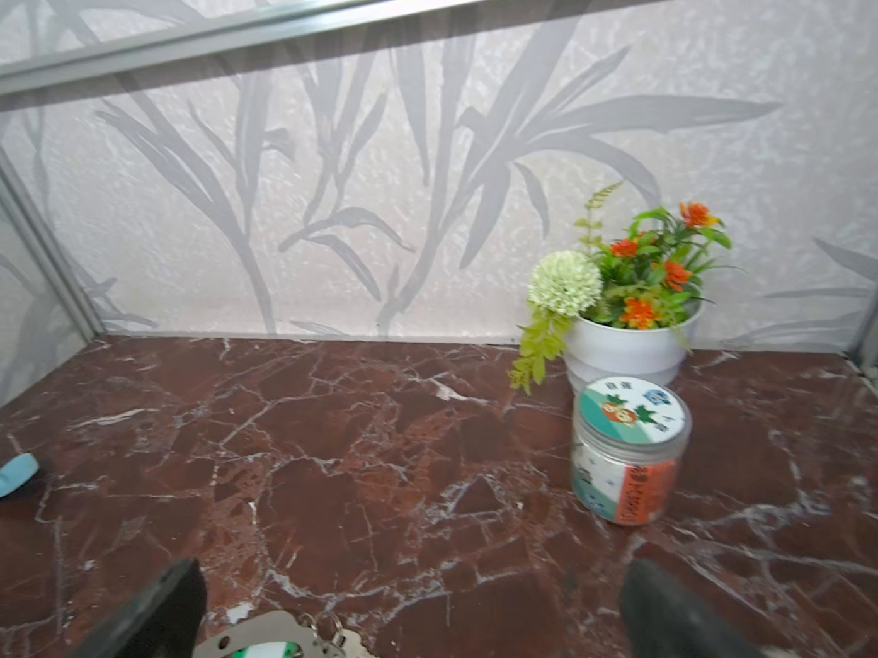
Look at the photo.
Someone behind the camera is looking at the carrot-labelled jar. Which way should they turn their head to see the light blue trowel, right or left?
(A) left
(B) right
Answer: (A)
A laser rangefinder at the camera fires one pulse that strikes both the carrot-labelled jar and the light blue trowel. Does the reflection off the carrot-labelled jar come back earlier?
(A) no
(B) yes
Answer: (B)
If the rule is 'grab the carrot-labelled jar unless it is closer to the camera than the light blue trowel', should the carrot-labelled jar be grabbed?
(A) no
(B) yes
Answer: (A)
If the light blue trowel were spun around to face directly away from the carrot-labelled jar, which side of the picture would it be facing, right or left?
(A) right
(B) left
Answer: (B)
